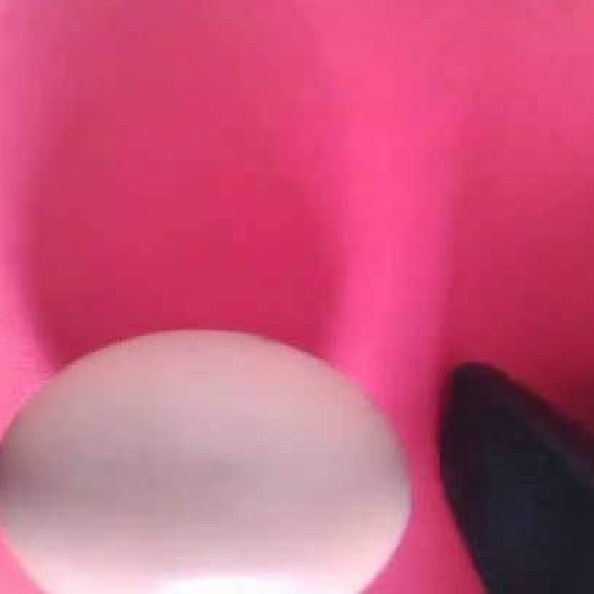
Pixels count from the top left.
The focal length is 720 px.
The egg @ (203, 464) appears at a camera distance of 8.8 cm.
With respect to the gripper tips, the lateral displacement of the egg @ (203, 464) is 0.2 cm left.
